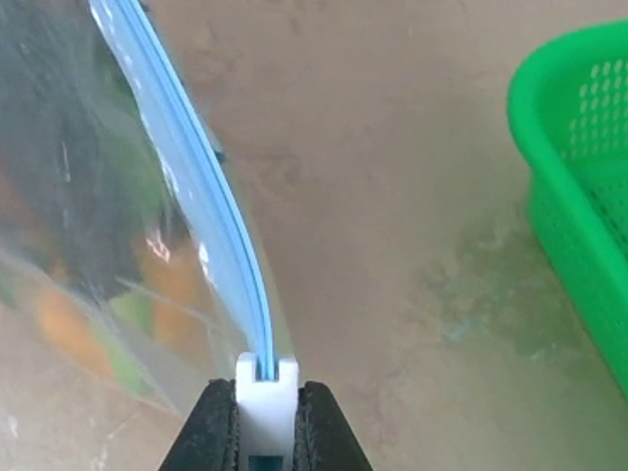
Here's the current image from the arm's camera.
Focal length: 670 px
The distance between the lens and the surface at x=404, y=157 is 44 centimeters.
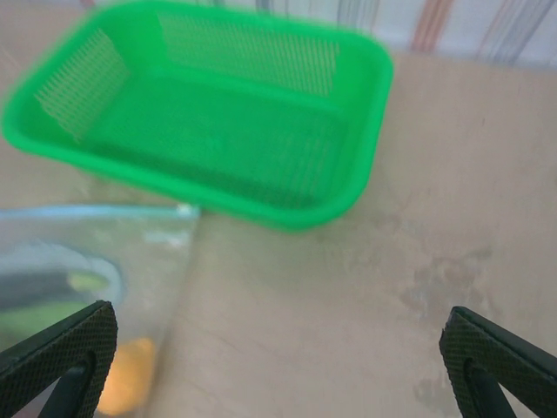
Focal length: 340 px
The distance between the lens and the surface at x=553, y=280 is 34 centimeters.
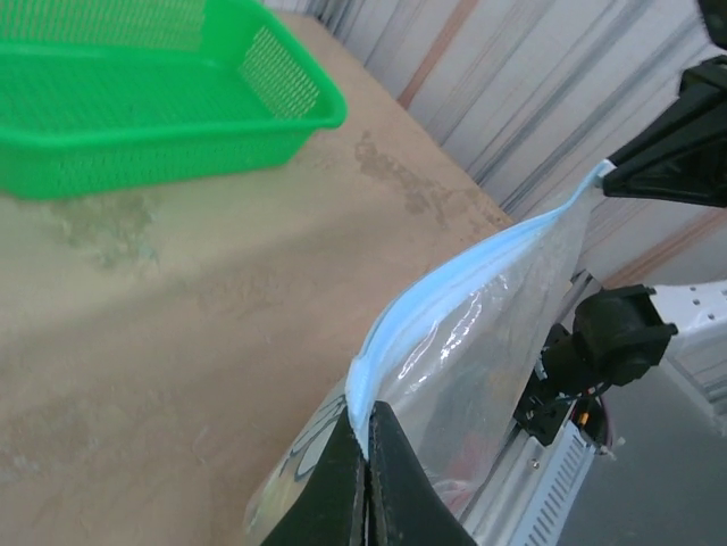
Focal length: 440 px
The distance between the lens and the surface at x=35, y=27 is 44 centimeters.
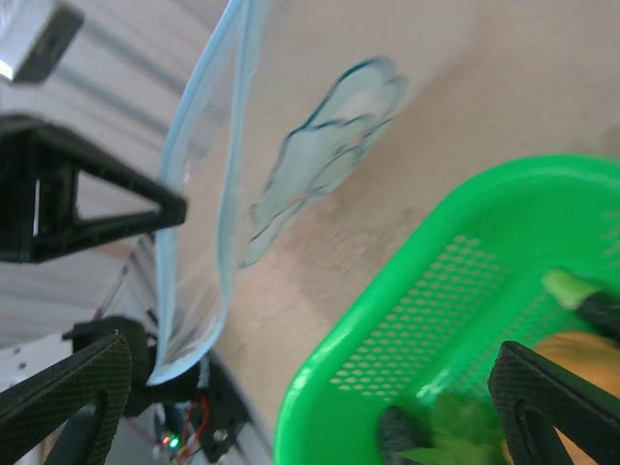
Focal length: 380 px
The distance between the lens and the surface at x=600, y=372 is 19 centimeters.
